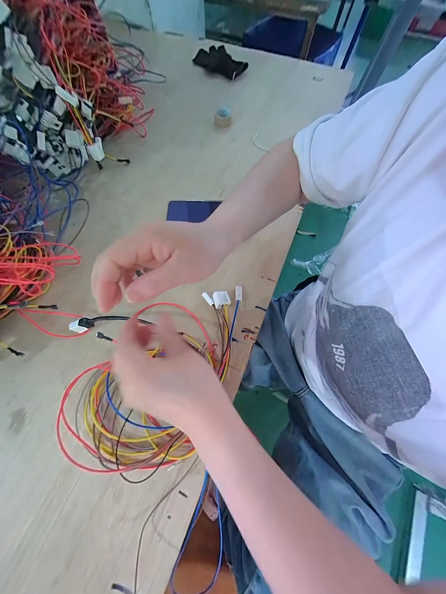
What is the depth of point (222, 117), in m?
0.489
